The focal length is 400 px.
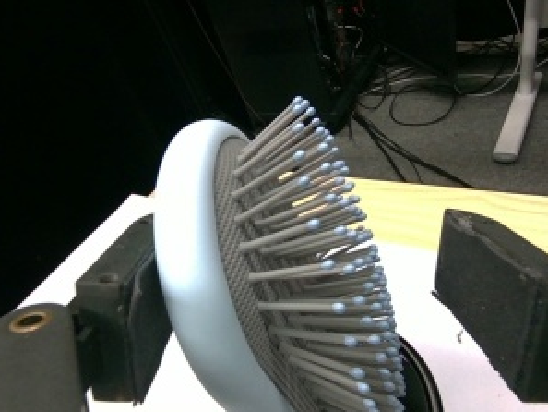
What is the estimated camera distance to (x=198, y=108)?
1386 millimetres

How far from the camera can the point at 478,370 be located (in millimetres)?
244

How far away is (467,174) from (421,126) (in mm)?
327

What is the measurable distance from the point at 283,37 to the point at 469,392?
1341 mm

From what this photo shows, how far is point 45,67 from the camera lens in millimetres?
1060

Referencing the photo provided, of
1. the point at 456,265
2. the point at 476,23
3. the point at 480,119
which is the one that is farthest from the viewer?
the point at 476,23

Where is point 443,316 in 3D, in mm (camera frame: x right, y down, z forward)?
(119, 77, 277)

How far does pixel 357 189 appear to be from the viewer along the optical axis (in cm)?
43.6

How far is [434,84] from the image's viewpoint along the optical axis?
1.677 meters

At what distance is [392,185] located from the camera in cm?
42.3

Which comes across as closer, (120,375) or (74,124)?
(120,375)

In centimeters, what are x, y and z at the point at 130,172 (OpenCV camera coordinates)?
(-48.1, -11.1, 134.6)

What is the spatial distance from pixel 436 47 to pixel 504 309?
160.3cm

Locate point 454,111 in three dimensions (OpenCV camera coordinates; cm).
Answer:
(68.0, -35.3, 149.8)

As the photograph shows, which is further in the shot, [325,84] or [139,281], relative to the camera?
[325,84]

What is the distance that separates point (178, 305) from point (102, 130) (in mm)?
1296

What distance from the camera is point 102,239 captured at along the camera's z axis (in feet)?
1.582

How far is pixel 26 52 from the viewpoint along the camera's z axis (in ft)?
3.329

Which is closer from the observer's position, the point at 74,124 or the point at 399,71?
the point at 74,124

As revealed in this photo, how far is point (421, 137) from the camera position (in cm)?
145.7

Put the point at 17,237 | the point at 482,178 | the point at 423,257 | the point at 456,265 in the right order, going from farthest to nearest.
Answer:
the point at 482,178
the point at 17,237
the point at 423,257
the point at 456,265

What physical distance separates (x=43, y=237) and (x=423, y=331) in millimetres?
1148

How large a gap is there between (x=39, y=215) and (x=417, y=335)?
113.3 cm
